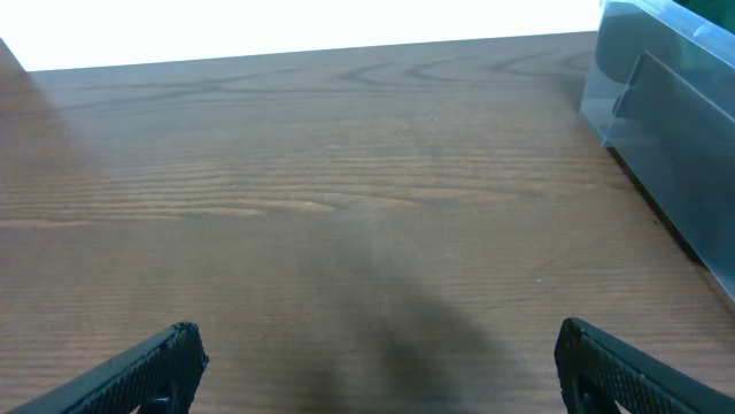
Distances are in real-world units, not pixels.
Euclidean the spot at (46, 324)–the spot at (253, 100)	31.4 cm.
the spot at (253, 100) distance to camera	47.1 cm.
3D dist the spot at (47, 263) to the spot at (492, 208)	36.8 cm.
